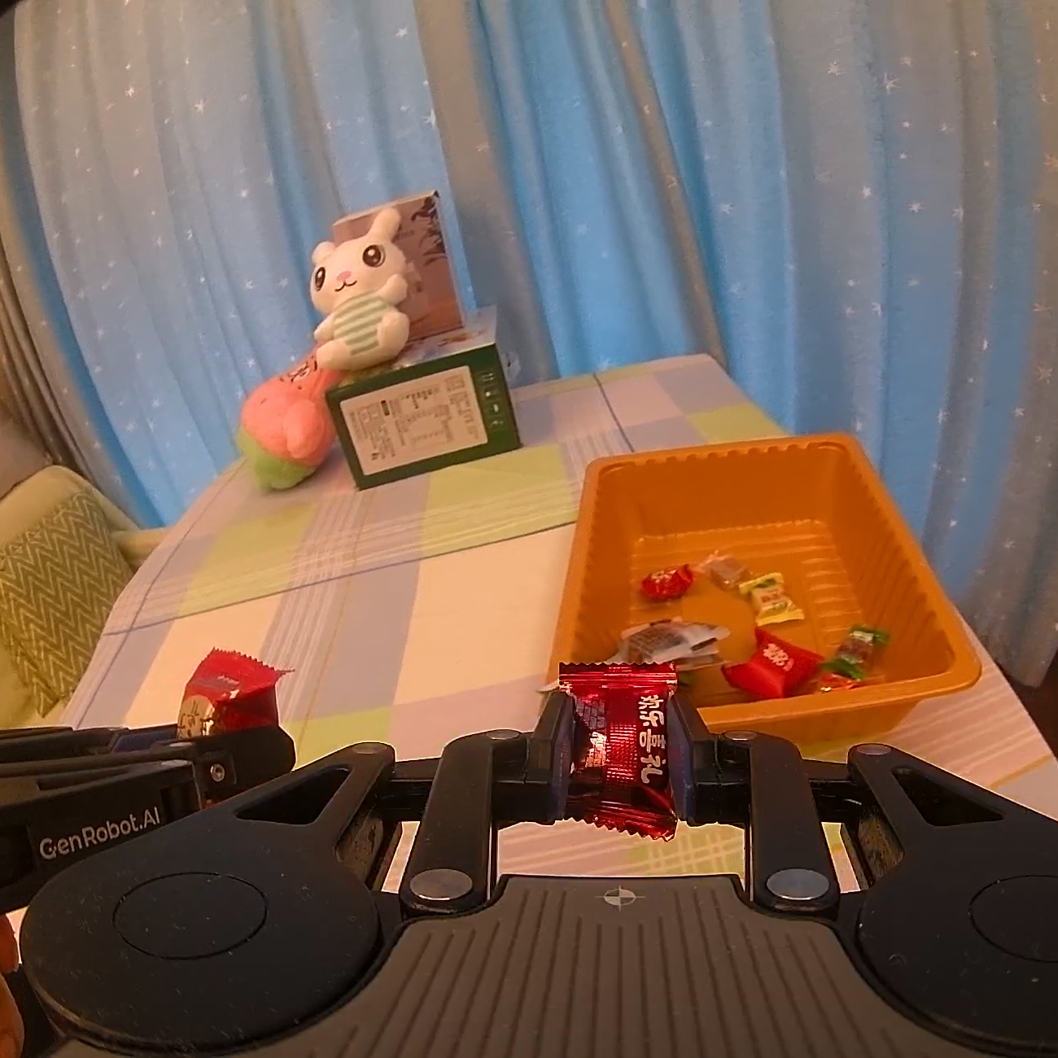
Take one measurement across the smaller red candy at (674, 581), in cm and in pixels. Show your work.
Physical size: about 3.8 cm
Edges: (641, 590), (693, 577)
Size in pixels = sqrt((693 - 641)^2 + (590 - 577)^2) = 54 px
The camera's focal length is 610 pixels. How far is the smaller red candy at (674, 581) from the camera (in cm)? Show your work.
Depth = focal length * physical size / size in pixels = 610 * 3.8 / 54 = 42.9 cm
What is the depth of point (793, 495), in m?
0.476
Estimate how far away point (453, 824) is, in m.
0.069
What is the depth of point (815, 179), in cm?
72.3
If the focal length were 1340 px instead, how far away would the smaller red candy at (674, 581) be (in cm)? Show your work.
Depth = focal length * physical size / size in pixels = 1340 * 3.8 / 54 = 94.3 cm
